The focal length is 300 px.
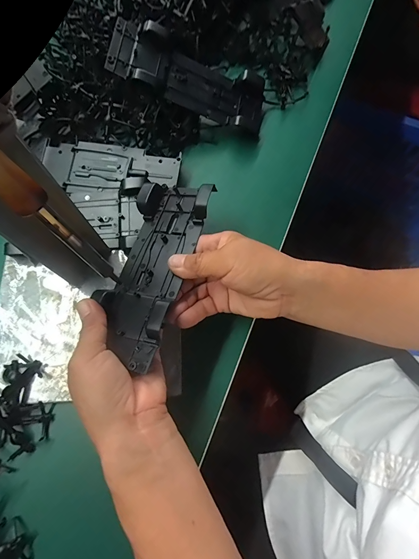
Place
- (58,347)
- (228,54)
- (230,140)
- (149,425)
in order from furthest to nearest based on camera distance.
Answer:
1. (228,54)
2. (230,140)
3. (58,347)
4. (149,425)

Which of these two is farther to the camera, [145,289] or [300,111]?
[300,111]

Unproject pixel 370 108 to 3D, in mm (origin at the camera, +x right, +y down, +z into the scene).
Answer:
(443, -471, 822)

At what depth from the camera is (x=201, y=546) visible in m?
0.205

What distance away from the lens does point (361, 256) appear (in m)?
1.123

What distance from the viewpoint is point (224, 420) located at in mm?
589

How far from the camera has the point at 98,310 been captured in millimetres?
251

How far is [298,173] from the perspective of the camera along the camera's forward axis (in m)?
0.380

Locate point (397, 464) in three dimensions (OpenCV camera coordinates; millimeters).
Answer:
(166, 163, 264)

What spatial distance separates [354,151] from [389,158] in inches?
3.98

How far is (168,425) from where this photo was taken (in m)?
0.228

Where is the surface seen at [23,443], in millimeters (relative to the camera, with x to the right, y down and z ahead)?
(-173, 152, 277)

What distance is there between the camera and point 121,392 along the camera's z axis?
0.214 meters

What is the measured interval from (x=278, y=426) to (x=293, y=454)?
0.138 metres

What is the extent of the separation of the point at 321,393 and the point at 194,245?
332 mm

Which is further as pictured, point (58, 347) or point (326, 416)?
point (326, 416)

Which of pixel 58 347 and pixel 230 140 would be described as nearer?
pixel 58 347

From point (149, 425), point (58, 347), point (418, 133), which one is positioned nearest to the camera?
point (149, 425)

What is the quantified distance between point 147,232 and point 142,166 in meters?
0.100

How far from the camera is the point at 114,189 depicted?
351 mm

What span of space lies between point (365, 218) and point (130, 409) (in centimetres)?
108.2

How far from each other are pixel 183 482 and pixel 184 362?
103 mm

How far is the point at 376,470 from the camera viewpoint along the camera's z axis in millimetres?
284
